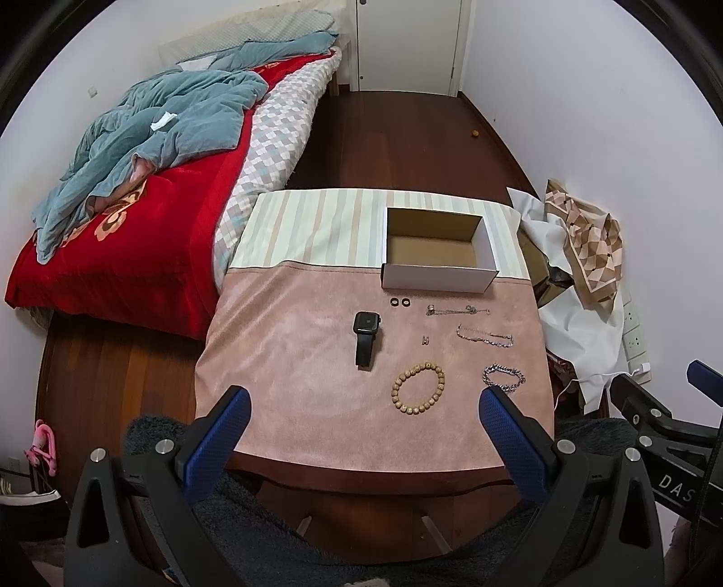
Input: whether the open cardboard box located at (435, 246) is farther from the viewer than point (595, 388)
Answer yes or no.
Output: no
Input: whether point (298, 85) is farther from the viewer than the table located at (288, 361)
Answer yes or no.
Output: yes
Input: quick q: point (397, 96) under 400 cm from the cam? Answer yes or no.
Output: yes
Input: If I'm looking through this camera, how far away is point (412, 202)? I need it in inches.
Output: approximately 21.6 in
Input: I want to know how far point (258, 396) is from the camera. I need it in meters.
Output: approximately 0.372 m
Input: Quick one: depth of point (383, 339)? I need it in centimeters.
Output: approximately 41.4 cm
